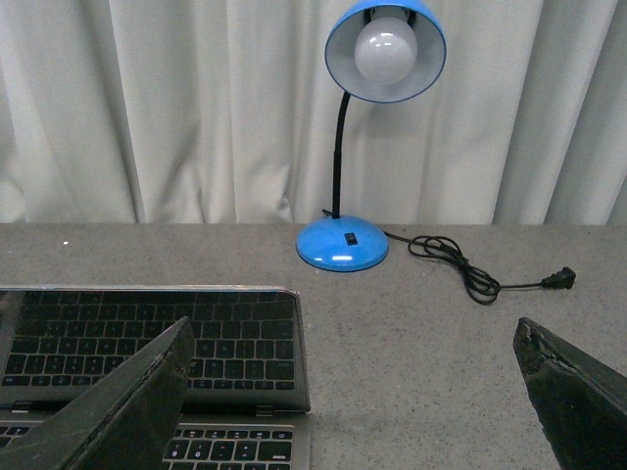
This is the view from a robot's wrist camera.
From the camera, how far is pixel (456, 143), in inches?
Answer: The depth is 23.9 in.
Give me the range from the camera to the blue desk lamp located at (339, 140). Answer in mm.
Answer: I'd estimate 558 mm.
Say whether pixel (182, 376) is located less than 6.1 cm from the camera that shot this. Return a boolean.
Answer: false
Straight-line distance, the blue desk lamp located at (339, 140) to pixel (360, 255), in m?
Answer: Around 0.166 m.
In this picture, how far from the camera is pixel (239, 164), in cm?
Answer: Depth: 60.3 cm.
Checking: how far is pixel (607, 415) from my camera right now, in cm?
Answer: 7.2 cm from the camera.
